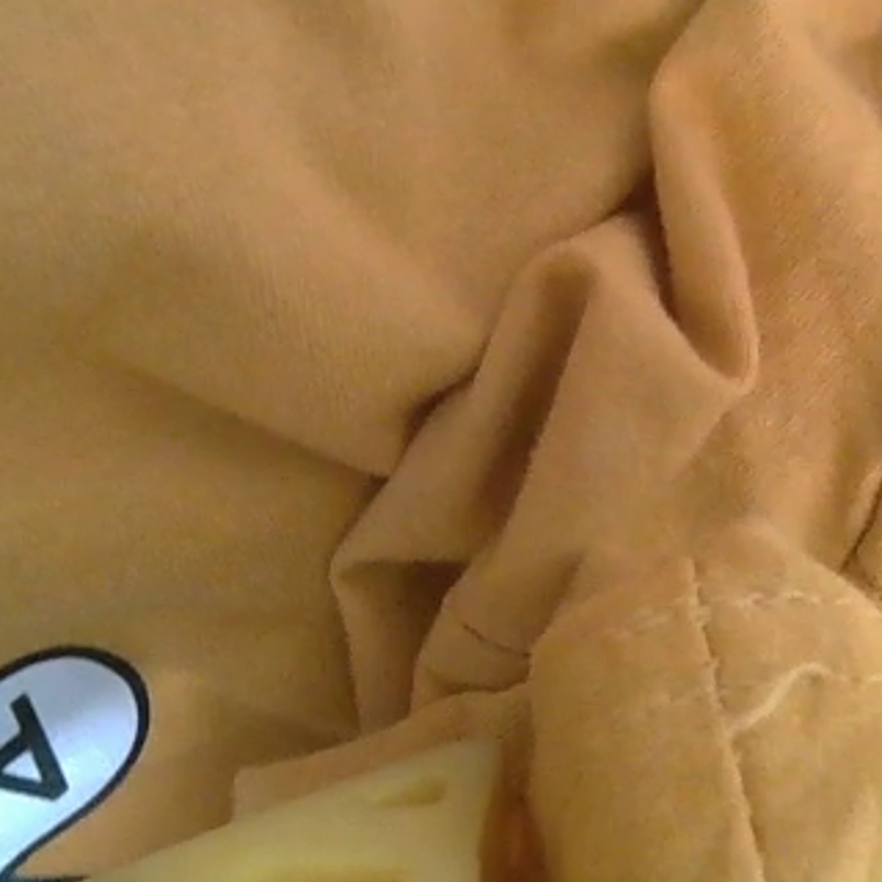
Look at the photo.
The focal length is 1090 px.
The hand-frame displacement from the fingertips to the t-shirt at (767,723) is 0 inches to the right, 1 inch up and 1 inch back.
